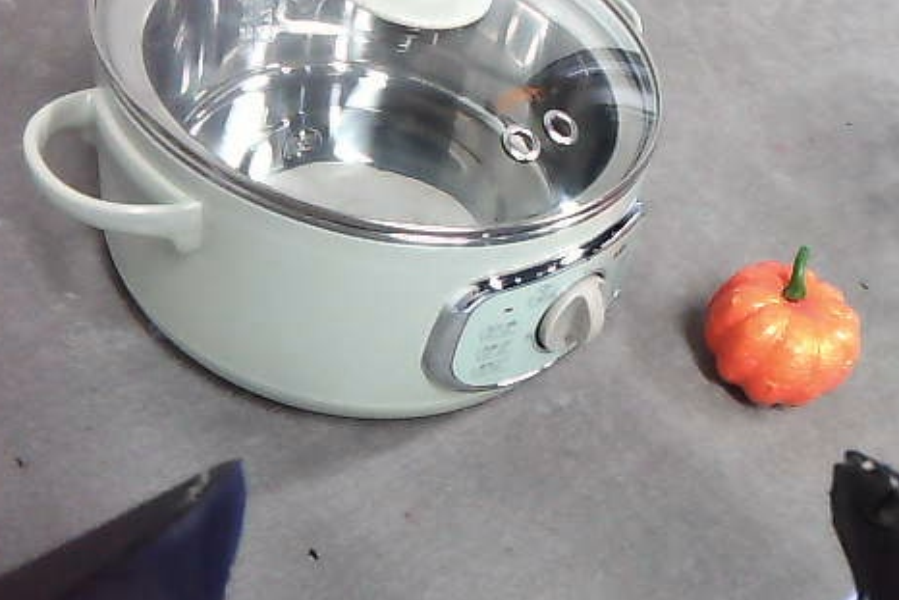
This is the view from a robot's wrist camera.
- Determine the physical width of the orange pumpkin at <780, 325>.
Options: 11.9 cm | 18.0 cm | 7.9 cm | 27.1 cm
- 7.9 cm
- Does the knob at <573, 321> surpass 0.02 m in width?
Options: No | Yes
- Yes
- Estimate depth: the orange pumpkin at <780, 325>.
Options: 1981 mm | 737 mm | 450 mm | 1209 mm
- 450 mm
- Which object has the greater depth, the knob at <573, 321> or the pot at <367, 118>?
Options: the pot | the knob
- the pot
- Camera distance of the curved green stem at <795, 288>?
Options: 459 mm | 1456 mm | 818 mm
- 459 mm
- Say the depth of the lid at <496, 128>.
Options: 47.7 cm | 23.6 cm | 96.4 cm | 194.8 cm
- 47.7 cm
